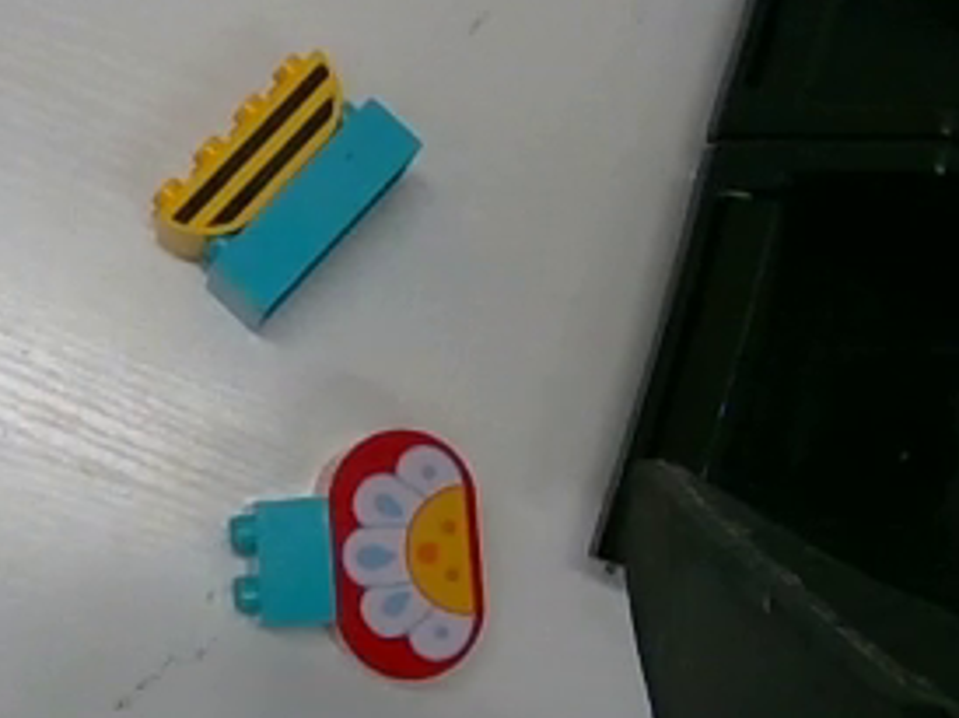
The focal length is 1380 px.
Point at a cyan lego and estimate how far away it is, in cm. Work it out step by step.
Pixel: (257, 264)
Endpoints: (219, 300), (397, 122)
Size in pixels = sqrt((397 - 219)^2 + (300 - 122)^2) = 252 px
Real size: about 6.7 cm
Depth = focal length * real size / size in pixels = 1380 * 6.7 / 252 = 36.7 cm
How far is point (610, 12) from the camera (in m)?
0.41
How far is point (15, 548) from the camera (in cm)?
37.0
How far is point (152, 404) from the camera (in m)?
0.38
